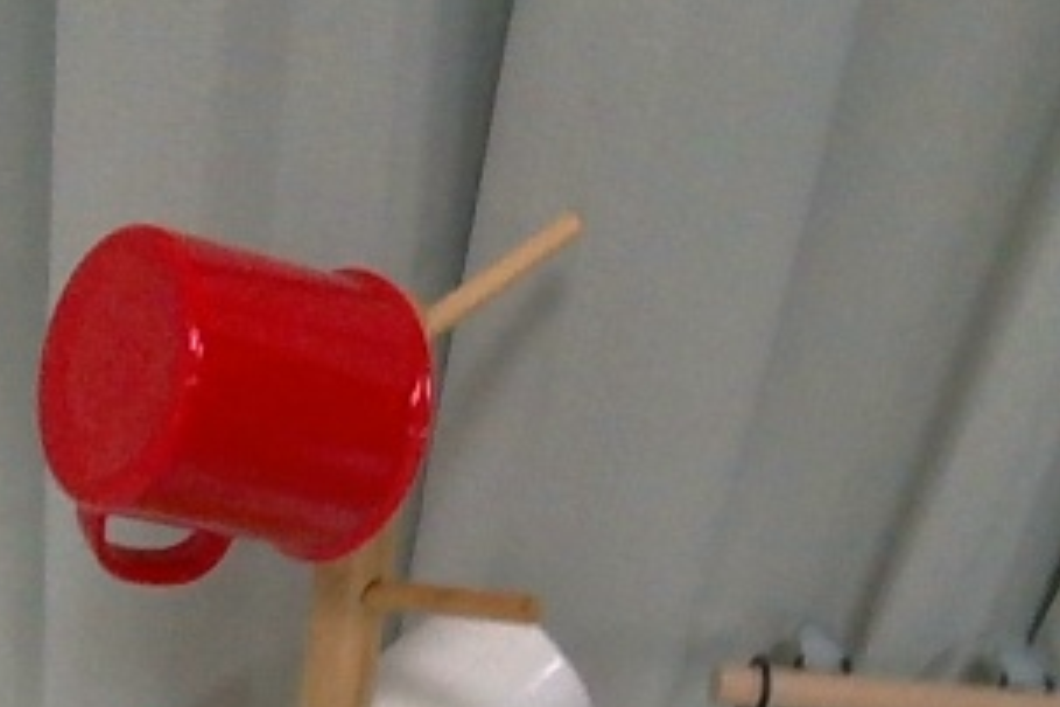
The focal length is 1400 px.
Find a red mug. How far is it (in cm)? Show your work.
Location: (232, 390)
Opposite edges: (40, 382), (417, 461)
Size in pixels = sqrt((417 - 40)^2 + (461 - 382)^2) = 385 px
Actual size: about 8.9 cm
Depth = focal length * actual size / size in pixels = 1400 * 8.9 / 385 = 32.4 cm
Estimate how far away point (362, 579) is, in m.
0.373
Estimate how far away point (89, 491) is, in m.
0.311
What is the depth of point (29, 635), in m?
0.500
